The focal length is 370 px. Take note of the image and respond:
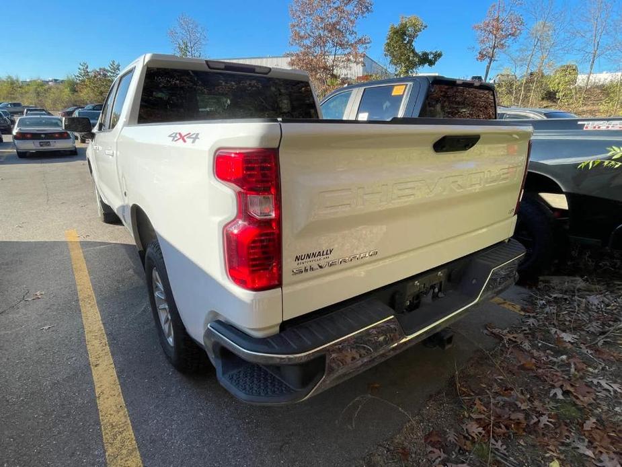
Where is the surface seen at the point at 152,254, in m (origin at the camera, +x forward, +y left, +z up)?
(2.53, 1.08, -0.14)

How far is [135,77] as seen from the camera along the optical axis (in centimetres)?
332

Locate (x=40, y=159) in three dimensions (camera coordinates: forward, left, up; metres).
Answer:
(13.94, 10.12, 2.76)

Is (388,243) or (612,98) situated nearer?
(388,243)

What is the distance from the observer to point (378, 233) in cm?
191

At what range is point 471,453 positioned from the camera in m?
2.07

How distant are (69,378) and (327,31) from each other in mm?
20652

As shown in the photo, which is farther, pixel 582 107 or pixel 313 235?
pixel 582 107

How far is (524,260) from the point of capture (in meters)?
4.10

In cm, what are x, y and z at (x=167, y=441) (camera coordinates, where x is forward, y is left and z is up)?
(212, 82, -118)

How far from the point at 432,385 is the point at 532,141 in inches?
115

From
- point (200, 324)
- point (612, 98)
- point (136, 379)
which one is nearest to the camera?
point (200, 324)

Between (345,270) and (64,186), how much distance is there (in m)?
9.74

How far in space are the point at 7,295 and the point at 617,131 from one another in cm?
606

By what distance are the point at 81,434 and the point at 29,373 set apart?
84 cm

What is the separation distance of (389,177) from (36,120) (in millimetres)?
17142

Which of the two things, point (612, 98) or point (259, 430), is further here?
point (612, 98)

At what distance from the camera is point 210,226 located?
1.65 m

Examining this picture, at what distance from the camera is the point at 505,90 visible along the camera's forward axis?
64.8ft

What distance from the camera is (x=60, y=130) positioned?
14.1m

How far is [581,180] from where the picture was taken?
3582mm

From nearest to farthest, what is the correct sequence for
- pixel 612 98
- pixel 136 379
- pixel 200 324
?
1. pixel 200 324
2. pixel 136 379
3. pixel 612 98

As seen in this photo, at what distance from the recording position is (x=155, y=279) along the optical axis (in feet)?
8.98
